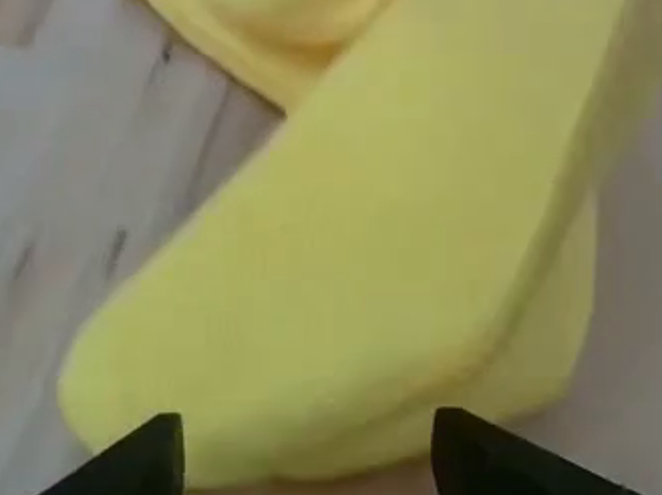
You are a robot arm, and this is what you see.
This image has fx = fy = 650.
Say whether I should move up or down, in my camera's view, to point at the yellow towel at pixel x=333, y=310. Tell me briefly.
In the picture, up.
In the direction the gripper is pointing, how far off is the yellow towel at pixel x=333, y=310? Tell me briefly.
17 mm from the fingertips.
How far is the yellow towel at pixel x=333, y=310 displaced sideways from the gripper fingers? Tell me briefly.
My estimate is 6 mm to the right.
